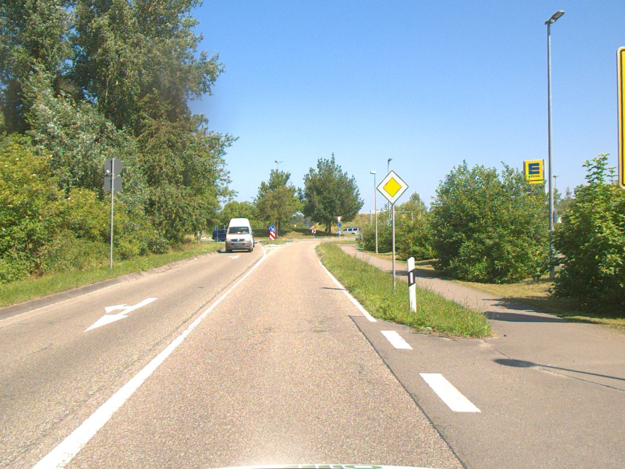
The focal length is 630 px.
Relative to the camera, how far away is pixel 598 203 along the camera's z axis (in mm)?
12723

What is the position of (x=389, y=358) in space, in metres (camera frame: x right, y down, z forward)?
(0.93, 1.42, 7.65)

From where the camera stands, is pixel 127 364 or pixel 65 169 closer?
pixel 127 364

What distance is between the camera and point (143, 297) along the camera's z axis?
1429 cm

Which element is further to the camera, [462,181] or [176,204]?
[176,204]

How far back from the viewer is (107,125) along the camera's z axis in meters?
32.8

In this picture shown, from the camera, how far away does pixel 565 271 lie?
13.7 m

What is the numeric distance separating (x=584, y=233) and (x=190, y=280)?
35.8ft

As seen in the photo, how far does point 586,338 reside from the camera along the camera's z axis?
9.34 meters

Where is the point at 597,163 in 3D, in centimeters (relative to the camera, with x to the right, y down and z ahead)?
(629, -149, 1408)

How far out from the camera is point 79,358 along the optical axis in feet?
24.6

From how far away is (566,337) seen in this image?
936 centimetres

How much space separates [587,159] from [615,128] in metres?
3.67

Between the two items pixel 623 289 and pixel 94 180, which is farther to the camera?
pixel 94 180

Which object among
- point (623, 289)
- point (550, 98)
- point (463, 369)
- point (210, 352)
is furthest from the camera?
point (550, 98)

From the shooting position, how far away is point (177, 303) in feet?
43.0

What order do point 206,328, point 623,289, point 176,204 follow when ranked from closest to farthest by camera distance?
1. point 206,328
2. point 623,289
3. point 176,204

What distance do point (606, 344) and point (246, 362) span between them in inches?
199

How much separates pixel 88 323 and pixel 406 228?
123 ft

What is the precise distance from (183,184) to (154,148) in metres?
8.79

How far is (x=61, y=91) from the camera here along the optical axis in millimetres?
37707

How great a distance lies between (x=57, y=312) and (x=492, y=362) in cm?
805

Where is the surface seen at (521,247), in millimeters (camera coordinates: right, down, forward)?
(7152, 442, 21754)
